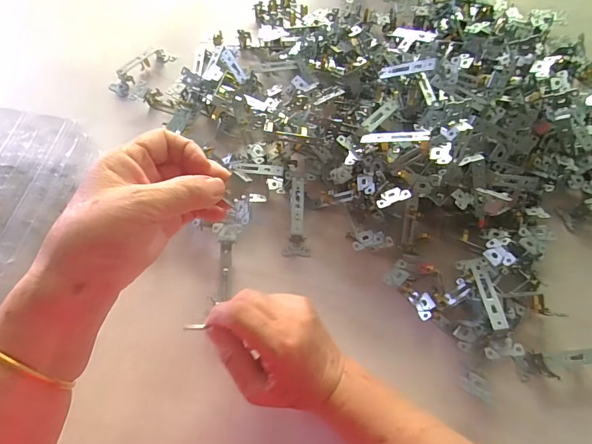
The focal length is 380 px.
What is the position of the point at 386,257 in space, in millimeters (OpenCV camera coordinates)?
(102, 40, 428)

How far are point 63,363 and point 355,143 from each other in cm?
32.7

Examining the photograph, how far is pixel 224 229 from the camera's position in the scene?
42.2 cm

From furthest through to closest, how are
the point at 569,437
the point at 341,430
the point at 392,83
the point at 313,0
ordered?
the point at 313,0, the point at 392,83, the point at 569,437, the point at 341,430

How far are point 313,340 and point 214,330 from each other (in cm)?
8.2

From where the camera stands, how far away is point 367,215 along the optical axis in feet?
1.447

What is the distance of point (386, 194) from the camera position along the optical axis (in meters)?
0.383

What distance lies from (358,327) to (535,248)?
204mm

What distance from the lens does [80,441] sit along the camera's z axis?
1.189 ft

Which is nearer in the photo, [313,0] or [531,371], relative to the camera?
[531,371]

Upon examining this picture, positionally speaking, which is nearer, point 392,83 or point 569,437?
point 569,437

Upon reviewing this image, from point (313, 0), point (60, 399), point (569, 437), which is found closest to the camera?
point (60, 399)

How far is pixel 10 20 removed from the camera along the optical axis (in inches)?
35.38

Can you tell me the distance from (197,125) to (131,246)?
1.056 ft

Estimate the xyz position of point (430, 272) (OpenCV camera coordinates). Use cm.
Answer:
(14.6, 5.5, 40.8)

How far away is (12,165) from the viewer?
0.427 meters

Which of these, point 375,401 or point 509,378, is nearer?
point 375,401

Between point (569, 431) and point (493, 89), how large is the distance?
35.8cm

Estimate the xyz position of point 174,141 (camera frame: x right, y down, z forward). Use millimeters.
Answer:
(-92, -61, 287)

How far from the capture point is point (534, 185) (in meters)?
0.423

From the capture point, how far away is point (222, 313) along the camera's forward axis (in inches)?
12.00

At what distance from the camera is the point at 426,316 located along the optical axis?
0.384 metres

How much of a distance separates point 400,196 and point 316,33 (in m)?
0.290
